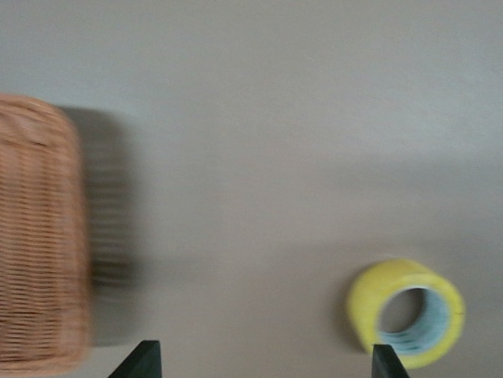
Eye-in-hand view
[request] From the camera's view, which way, left or right, would the gripper need to slide to meet the tape near (436, 330)?
[reply] Right.
[request] For 'the gripper does not have the tape near (436, 330) on its ___ side' to be accurate in the camera view, which word goes in the blank, left or right?
[reply] Left.
